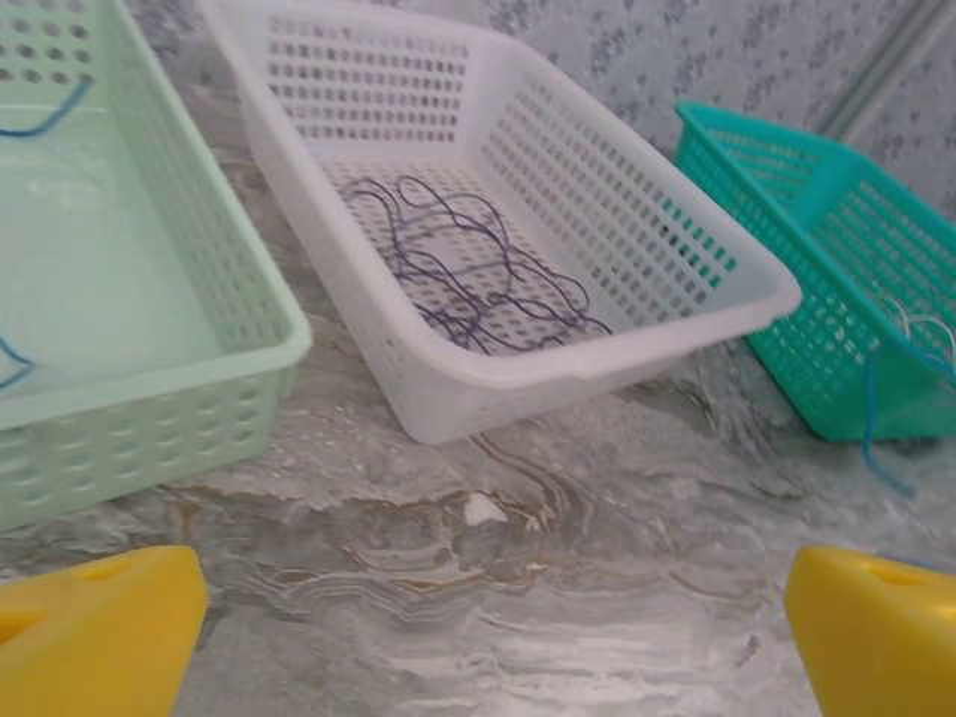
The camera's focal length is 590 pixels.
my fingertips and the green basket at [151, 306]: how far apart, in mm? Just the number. 283
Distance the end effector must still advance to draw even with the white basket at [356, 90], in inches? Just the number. 15.6
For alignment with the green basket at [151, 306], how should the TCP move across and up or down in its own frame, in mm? 179 left, then 35 down
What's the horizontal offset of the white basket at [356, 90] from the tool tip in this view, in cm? 10.0 left
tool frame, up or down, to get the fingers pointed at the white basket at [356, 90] up
